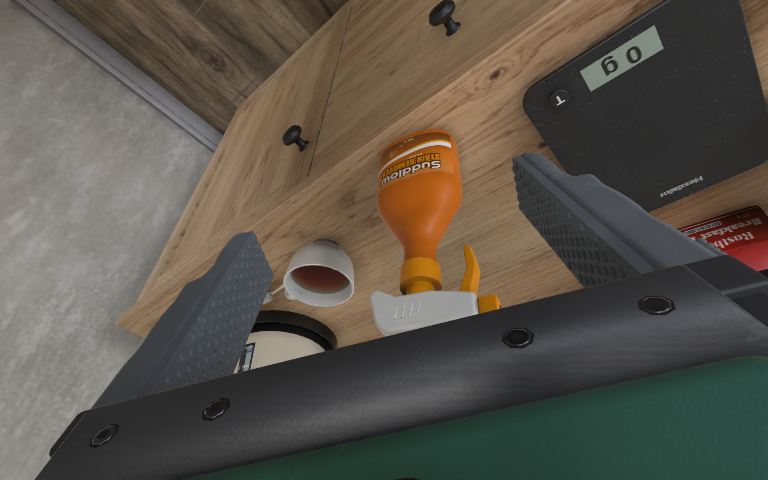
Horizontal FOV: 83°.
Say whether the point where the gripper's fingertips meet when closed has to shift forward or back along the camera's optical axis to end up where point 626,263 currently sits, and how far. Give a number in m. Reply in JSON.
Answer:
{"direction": "back", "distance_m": 0.091}

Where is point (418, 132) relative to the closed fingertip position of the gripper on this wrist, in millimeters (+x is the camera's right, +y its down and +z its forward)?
(34, -100, 254)

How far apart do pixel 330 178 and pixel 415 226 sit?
0.552 feet

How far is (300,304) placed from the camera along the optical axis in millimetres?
682

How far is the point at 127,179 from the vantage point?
1093 mm

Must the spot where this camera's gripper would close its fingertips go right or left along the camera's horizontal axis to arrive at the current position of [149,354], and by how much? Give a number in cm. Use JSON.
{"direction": "left", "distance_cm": 6.3}

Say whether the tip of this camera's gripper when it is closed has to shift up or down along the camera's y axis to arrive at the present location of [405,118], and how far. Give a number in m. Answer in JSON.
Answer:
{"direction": "up", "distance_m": 0.113}

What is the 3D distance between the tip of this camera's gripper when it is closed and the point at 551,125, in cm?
29.6

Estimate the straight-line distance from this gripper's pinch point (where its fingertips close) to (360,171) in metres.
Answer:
0.310

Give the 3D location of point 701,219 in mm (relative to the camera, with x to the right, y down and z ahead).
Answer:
(376, -24, 517)

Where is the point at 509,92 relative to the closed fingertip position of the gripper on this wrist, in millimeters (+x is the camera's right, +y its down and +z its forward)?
(117, -131, 225)

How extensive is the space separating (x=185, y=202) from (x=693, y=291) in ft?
4.217

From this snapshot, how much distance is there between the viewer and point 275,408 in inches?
2.69

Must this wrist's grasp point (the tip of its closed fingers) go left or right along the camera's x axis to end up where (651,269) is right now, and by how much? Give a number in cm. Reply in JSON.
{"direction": "right", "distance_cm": 5.4}

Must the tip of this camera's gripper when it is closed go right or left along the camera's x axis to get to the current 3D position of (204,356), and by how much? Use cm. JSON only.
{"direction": "left", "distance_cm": 5.3}

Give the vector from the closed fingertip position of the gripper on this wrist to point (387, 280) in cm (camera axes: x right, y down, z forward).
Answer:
(0.4, 6.7, 44.2)

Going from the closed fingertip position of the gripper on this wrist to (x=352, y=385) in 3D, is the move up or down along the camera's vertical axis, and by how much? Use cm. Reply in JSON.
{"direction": "down", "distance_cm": 3.1}

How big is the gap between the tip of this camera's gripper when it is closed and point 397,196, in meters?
0.208

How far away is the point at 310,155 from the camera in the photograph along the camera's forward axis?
23.45 inches

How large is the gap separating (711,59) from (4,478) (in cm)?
108.0
